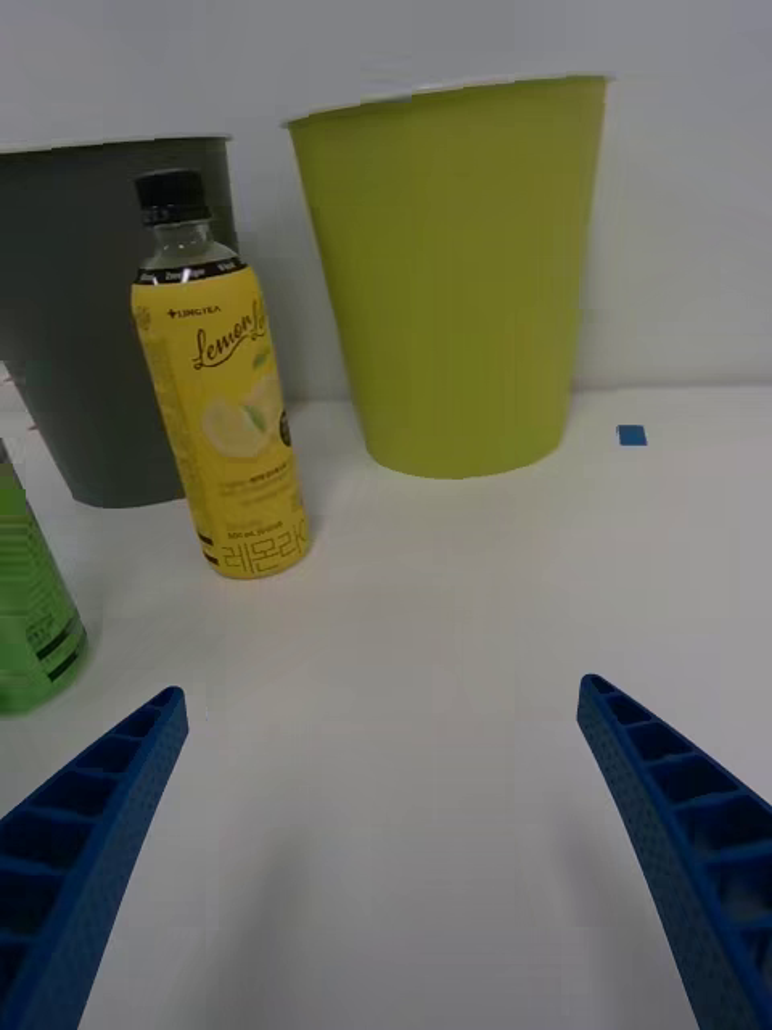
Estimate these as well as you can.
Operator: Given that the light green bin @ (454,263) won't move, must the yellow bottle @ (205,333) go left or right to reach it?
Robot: Right
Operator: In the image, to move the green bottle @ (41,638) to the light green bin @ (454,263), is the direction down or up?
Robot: Up
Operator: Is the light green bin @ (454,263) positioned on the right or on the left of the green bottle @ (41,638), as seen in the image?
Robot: Right
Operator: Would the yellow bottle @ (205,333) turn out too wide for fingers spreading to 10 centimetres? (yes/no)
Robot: No
